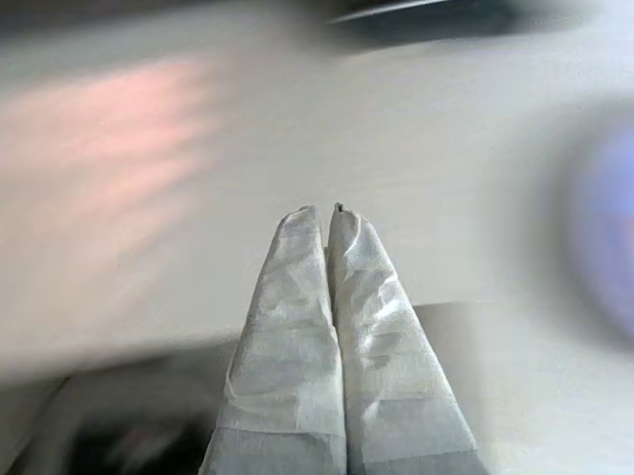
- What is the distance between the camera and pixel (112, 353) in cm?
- Roughly 38.3 centimetres.
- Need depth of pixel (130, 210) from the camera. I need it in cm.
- Roughly 39.7 centimetres.
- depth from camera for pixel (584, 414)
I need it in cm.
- Roughly 38.5 centimetres.
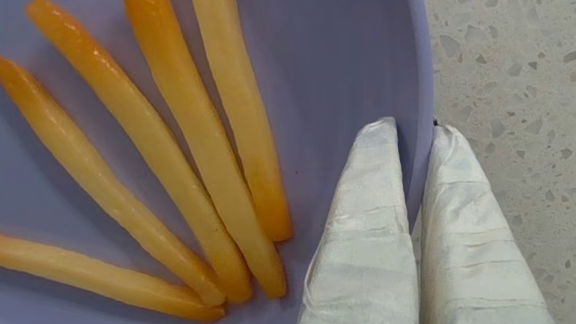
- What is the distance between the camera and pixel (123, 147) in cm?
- Roughly 15.9 centimetres.
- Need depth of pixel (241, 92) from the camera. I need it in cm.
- Roughly 14.3 centimetres.
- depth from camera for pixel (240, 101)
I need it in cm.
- Roughly 14.3 centimetres.
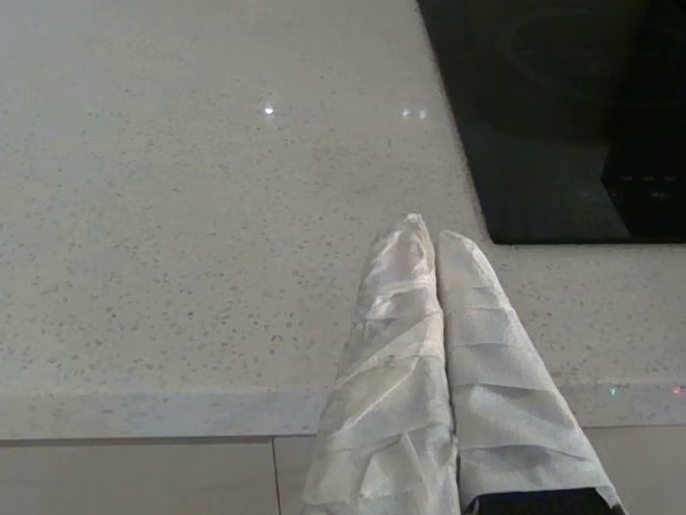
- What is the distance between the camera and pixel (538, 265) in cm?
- Roughly 37.8 centimetres.
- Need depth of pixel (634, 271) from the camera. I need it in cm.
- Roughly 37.6 centimetres.
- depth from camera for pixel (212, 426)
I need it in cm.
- Roughly 31.2 centimetres.
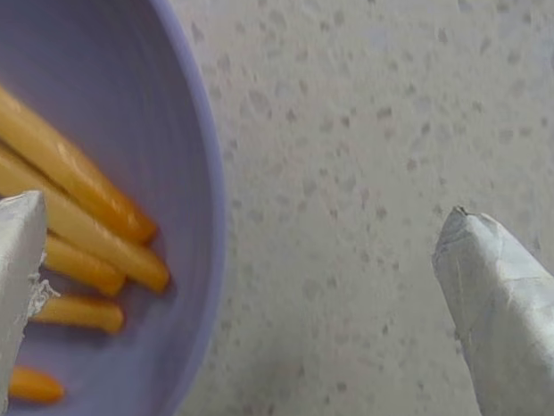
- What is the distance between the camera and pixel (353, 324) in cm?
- Roughly 16.9 centimetres.
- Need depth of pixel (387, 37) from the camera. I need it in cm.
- Roughly 14.9 centimetres.
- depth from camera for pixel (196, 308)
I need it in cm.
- Roughly 14.4 centimetres.
